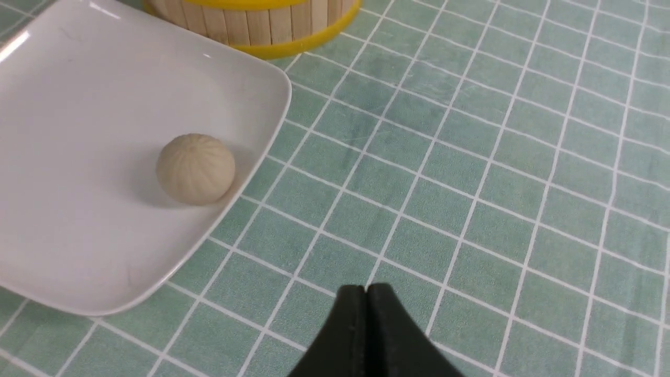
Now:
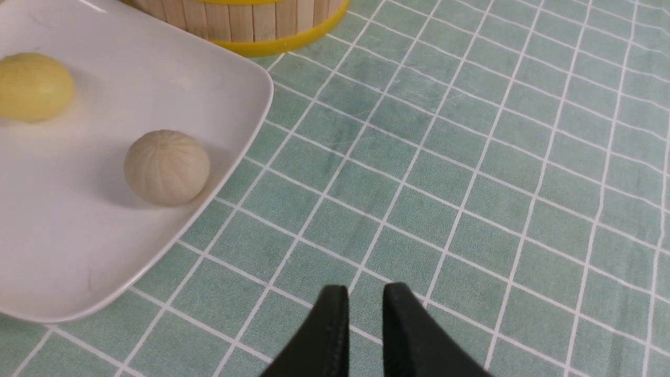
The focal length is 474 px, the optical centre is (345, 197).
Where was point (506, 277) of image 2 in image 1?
[521, 263]
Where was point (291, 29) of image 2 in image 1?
[307, 30]
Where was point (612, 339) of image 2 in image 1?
[625, 319]
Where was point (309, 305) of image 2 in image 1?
[332, 294]
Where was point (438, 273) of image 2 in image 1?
[455, 260]
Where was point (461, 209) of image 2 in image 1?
[476, 198]
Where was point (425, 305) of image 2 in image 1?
[442, 291]
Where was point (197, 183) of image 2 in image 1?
[223, 182]
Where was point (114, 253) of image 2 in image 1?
[151, 250]
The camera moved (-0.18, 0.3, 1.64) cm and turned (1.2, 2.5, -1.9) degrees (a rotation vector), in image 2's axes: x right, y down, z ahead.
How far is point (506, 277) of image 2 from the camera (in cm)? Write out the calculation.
Same point in image 1: (521, 263)
Lens distortion: small
Without the rotation = (521, 263) rotated by (-1.2, -2.5, 1.9) degrees = (496, 277)
Shift in x = 496 - 506 = -10 px
Pixels from centre = 496 - 345 = 151 px
Depth = (focal length · move right - pixels from centre · move ahead) / shift = (474 · (-0.18) - 151 · 1.64) / (-10) = (-85.32 - 247.64) / (-10) = -332.96 / (-10) = 33.3 cm
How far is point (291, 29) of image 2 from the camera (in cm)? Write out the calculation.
Same point in image 1: (307, 30)
Lens distortion: small
Without the rotation = (307, 30) rotated by (-1.2, -2.5, 1.9) degrees = (292, 39)
Shift in y = 39 - 29 = 10 px
Pixels from centre = 39 - 197 = -158 px
Depth = (focal length · move down - pixels from centre · move ahead) / shift = (474 · 0.3 - (-158) · 1.64) / 10 = (142.2 - (-259.12)) / 10 = 401.32 / 10 = 40.1 cm
